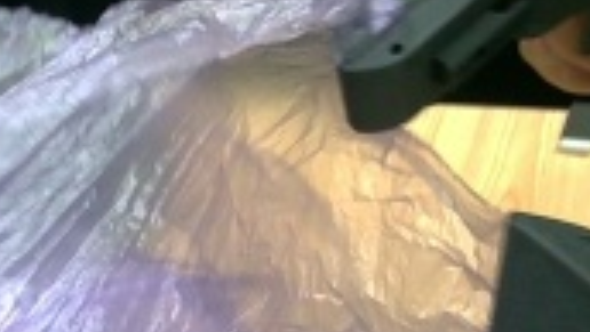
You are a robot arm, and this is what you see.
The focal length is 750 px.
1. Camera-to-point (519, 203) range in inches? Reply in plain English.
From the lens, point (519, 203) is about 19 inches away.
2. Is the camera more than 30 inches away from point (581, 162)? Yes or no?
No.
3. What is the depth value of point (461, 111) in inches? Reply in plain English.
The camera is separated from point (461, 111) by 22 inches.
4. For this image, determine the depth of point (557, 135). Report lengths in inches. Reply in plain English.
From the look of it, point (557, 135) is 21 inches from the camera.
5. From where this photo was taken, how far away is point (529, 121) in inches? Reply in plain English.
Measured from the camera, point (529, 121) is 21 inches away.
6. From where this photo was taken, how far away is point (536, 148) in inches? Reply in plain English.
From the viewpoint of this photo, point (536, 148) is 20 inches away.
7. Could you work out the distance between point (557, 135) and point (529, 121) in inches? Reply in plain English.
The actual distance between point (557, 135) and point (529, 121) is close to 1 inch.
